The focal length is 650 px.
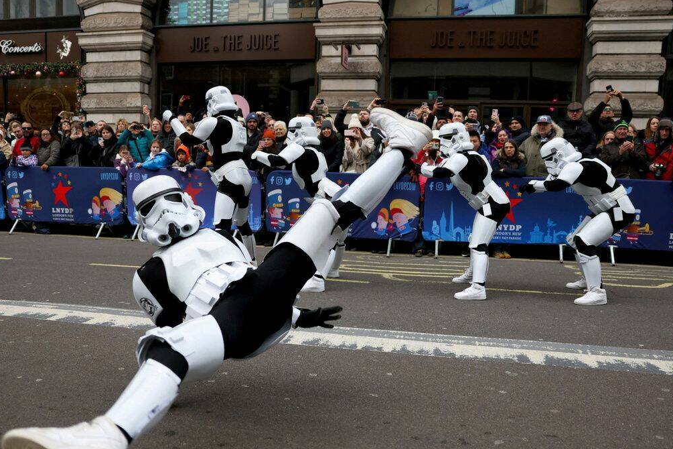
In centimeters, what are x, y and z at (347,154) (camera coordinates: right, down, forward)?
(19, -118, 1099)

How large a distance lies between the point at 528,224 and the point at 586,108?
18.5 ft

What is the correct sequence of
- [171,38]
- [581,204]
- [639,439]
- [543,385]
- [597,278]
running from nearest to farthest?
1. [639,439]
2. [543,385]
3. [597,278]
4. [581,204]
5. [171,38]

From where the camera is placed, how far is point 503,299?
6651 millimetres

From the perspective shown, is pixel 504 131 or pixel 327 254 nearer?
pixel 327 254

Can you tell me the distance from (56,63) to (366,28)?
9.36 m

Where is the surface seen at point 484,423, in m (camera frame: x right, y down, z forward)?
(0.74, 1.00, 3.26)

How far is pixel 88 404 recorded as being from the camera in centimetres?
343

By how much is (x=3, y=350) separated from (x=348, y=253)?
21.4 feet

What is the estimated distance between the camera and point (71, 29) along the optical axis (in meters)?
18.5

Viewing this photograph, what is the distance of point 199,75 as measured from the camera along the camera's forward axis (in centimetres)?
1765

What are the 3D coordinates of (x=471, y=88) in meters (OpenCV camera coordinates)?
(3.24, -3.25, 15.76)

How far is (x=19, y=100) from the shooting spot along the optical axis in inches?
773

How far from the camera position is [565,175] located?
682 cm

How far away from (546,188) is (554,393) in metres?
3.54

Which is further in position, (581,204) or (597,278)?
(581,204)

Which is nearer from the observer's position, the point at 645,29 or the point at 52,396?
the point at 52,396

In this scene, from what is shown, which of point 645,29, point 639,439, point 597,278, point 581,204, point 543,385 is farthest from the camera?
point 645,29

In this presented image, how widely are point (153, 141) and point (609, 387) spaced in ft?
31.7

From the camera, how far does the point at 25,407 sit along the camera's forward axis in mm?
3352

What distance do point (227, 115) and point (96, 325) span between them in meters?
3.52

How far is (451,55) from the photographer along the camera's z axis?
15782 mm

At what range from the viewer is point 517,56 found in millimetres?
15437
